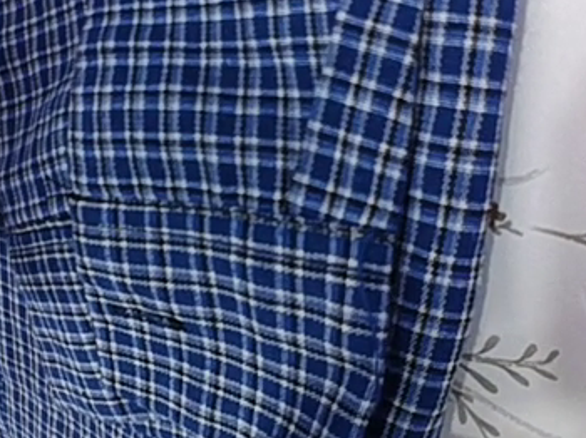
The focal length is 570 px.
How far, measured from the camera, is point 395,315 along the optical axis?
8.9cm

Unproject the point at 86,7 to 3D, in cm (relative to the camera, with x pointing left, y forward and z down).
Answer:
(4.5, 11.3, -4.6)

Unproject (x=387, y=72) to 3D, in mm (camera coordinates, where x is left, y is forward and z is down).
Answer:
(-14, 82, -22)

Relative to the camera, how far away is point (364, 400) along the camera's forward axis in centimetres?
9.0

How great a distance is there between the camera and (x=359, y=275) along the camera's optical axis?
8.8 cm

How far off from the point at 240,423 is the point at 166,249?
3.7cm

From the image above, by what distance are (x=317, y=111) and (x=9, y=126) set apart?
87 mm

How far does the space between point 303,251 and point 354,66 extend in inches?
1.19

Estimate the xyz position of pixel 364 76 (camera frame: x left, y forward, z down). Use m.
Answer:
(-0.011, 0.083, -0.021)

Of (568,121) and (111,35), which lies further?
(111,35)

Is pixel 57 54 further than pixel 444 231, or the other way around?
pixel 57 54

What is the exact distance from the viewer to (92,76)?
10.4 centimetres

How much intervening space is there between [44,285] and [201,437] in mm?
53

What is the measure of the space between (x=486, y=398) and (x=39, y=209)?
104mm

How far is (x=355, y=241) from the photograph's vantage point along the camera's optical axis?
0.289 feet

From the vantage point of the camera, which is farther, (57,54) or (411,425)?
(57,54)

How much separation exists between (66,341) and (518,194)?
10.7 centimetres

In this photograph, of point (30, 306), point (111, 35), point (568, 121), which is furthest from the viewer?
point (30, 306)

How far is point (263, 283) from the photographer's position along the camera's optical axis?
0.315 ft

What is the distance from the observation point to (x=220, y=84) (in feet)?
0.316

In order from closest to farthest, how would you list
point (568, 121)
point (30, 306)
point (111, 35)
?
point (568, 121) → point (111, 35) → point (30, 306)

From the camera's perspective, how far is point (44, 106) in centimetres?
12.3

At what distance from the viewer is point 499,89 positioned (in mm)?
78
